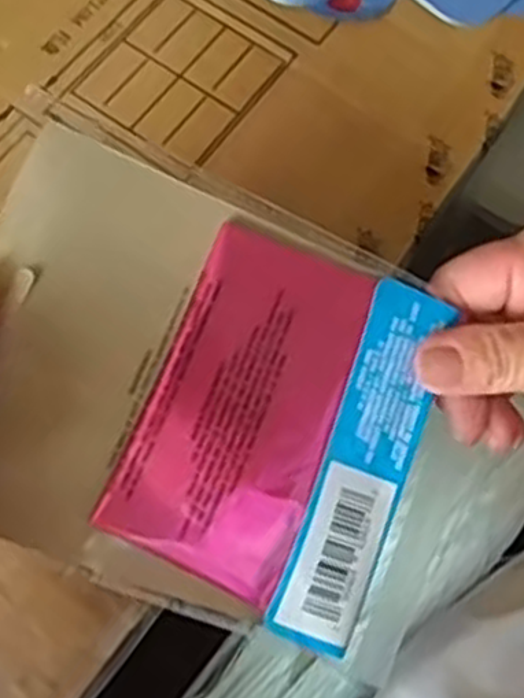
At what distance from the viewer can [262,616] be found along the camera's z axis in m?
0.296

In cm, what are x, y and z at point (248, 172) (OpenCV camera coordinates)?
(-0.5, -6.9, 36.3)

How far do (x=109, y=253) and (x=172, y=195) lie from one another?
0.085 ft

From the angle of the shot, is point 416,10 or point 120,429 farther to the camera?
point 416,10

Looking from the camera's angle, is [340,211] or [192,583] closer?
[192,583]

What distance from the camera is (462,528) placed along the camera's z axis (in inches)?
19.78

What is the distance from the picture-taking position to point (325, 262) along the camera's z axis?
0.978 ft

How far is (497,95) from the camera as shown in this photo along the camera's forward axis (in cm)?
37.9

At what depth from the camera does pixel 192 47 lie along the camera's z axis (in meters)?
0.381

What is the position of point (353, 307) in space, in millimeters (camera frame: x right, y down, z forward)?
(29, -13, 299)

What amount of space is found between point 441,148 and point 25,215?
17.5cm

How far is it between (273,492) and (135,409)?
4.9cm

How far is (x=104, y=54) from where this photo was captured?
1.240 feet

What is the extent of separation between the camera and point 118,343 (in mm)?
280

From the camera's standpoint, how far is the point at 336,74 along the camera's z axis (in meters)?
0.379

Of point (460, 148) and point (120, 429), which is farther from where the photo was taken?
point (460, 148)

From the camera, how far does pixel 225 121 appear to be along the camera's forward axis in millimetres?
371

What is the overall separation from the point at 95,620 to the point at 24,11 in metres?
0.240

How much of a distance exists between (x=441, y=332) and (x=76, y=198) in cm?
12.3

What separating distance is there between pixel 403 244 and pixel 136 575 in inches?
6.06

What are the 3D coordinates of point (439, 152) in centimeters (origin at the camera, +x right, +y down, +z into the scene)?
(7.1, -7.8, 36.9)
